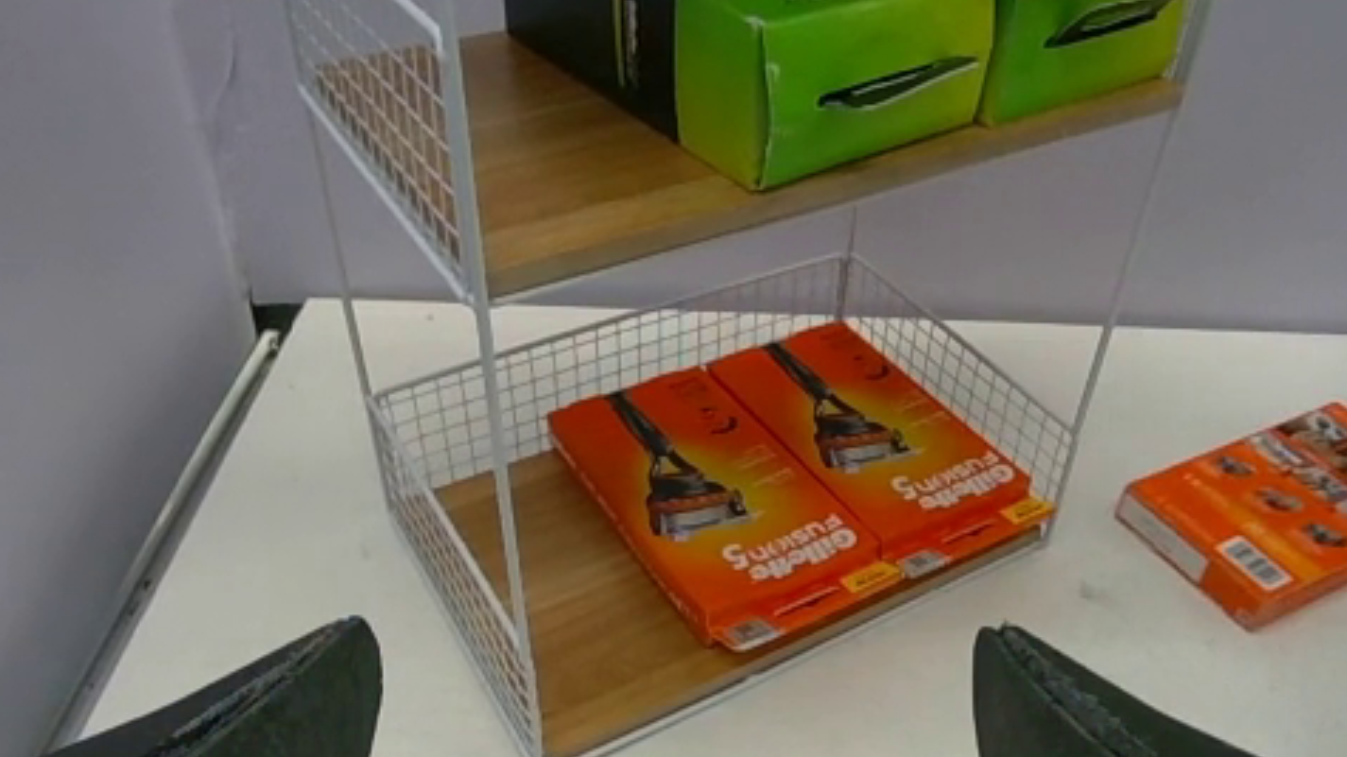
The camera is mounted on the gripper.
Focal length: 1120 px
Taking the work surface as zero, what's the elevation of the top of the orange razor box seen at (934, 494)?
Approx. 3.9 centimetres

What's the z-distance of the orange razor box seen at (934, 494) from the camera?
Approx. 57.3 centimetres

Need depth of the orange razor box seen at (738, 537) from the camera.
Approx. 54.7 centimetres

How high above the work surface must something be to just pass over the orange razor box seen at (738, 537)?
Approx. 3.9 centimetres

